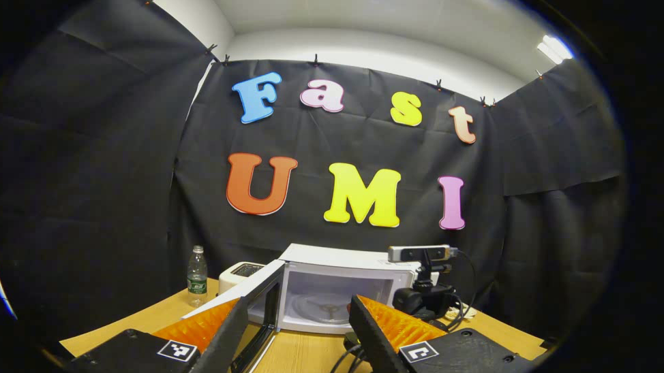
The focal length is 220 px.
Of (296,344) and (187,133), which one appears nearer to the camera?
(296,344)

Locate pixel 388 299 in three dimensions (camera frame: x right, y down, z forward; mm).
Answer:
(147, 309, 455)

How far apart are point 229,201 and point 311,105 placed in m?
0.654

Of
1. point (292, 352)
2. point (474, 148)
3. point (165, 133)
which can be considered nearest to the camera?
point (292, 352)

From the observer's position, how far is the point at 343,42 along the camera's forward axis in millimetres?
1257

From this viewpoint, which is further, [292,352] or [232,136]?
[232,136]

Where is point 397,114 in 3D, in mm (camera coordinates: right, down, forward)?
(357, -440, 1070)

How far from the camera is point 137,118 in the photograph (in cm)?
54.4

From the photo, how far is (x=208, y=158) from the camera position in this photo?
0.846 m

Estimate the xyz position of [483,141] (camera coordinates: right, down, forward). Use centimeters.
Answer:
(91.5, -32.0, 105.1)

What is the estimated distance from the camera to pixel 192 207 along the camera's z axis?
30.34 inches

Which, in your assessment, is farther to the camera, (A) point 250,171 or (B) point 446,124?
(B) point 446,124

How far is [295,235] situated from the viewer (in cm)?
87.2

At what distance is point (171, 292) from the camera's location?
0.688m

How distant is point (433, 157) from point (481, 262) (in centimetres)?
67.6

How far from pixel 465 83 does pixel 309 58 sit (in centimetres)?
116.6

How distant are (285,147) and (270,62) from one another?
0.649m

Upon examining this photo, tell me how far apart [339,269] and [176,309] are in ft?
1.547

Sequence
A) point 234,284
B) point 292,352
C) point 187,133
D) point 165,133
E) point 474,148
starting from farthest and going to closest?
point 474,148 > point 187,133 > point 165,133 > point 234,284 > point 292,352

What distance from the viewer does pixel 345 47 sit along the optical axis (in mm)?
1248

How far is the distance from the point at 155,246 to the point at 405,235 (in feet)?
3.572

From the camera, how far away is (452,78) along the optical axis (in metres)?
1.266

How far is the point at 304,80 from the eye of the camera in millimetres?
1045
